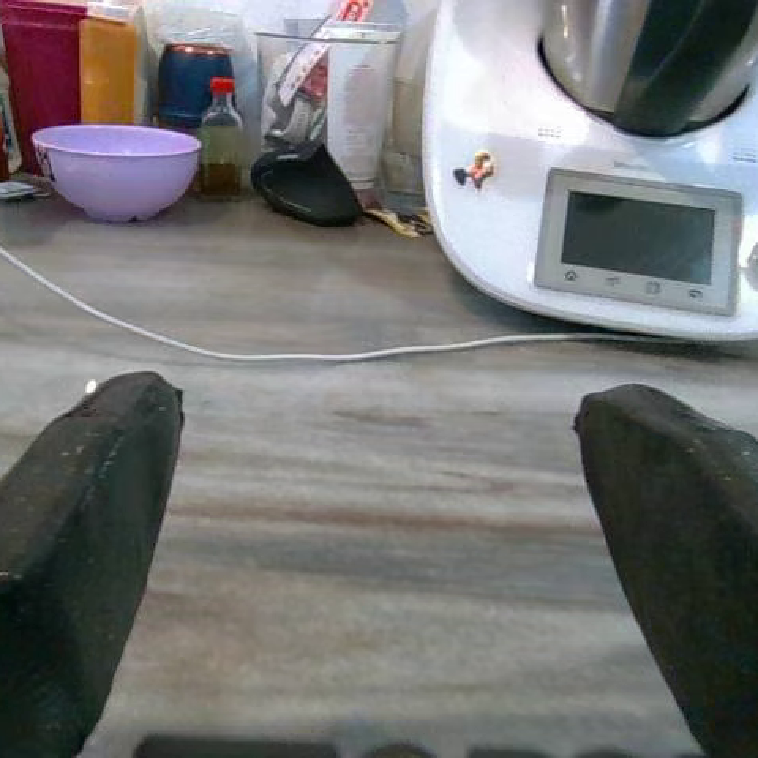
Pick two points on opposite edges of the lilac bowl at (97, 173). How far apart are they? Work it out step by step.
True size: about 11.8 cm
Edge pixels: (45, 173), (193, 173)
Size in pixels = 193 - 45 = 148 px
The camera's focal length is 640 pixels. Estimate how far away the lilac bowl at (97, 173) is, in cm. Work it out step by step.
Depth = focal length * true size / size in pixels = 640 * 11.8 / 148 = 51.0 cm
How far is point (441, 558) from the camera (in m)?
0.230
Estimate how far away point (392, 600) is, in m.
0.211
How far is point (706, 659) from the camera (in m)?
0.071
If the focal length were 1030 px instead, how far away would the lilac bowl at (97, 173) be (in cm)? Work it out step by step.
Depth = focal length * true size / size in pixels = 1030 * 11.8 / 148 = 82.1 cm
